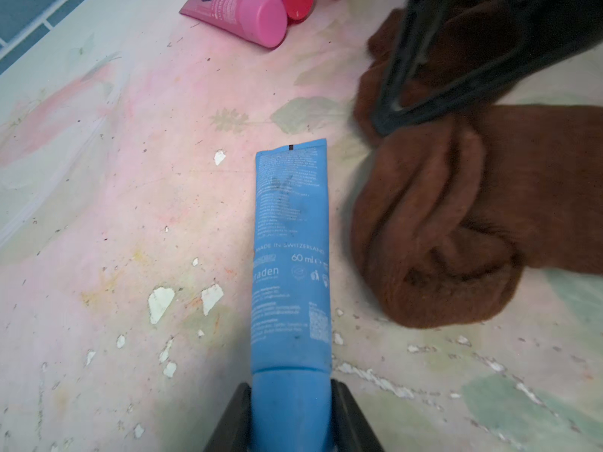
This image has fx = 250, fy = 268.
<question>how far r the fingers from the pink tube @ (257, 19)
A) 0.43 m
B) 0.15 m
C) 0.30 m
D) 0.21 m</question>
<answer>D</answer>
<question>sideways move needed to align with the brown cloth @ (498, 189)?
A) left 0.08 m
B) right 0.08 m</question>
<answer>B</answer>
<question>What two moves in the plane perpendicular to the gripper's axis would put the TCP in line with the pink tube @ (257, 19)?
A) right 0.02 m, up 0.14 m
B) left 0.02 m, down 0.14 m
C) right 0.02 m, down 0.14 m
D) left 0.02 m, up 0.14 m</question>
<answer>D</answer>
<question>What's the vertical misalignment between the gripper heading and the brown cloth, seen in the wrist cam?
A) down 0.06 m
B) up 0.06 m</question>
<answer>B</answer>
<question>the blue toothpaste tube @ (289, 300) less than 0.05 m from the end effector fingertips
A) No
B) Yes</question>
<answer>B</answer>
